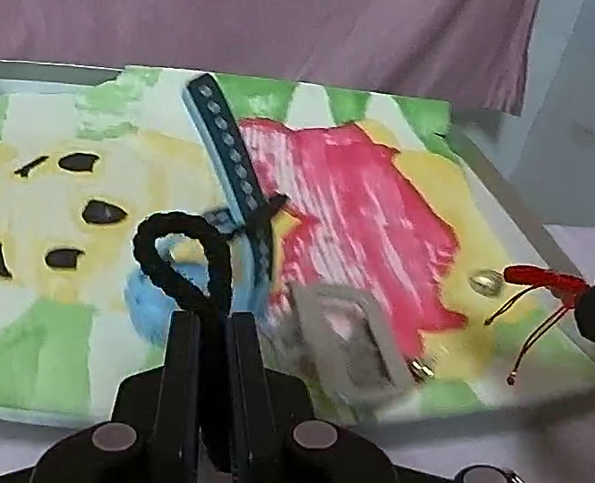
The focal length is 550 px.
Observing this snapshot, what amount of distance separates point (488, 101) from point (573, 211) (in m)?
0.38

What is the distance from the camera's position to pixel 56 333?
20.3cm

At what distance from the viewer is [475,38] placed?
109.7 centimetres

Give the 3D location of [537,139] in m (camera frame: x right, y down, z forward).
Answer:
(0.687, -0.268, 1.438)

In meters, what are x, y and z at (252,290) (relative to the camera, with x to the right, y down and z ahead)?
(-0.015, 0.017, 0.192)

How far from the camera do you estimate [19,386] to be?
0.589 feet

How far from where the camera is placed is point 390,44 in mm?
1019

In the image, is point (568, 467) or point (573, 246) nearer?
point (568, 467)

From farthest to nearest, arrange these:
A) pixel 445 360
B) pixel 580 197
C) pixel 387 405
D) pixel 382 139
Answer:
1. pixel 580 197
2. pixel 382 139
3. pixel 445 360
4. pixel 387 405

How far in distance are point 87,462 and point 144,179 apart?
9.56 inches

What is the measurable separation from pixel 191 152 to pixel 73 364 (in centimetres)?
17.0

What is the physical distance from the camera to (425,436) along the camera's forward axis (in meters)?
0.20

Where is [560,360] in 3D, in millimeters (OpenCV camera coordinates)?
(140, 64, 263)

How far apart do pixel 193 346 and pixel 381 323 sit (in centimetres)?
12.7

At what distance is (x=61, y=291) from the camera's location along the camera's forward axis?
0.725 feet

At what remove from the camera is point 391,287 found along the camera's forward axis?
0.29 metres

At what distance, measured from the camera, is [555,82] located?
53.46 inches

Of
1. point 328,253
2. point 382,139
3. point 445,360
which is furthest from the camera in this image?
point 382,139

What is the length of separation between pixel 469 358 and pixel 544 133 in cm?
135.5

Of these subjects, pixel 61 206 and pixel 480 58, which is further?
pixel 480 58

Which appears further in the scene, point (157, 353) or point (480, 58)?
point (480, 58)

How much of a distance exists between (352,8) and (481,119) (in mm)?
558

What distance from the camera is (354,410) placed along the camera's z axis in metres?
0.18
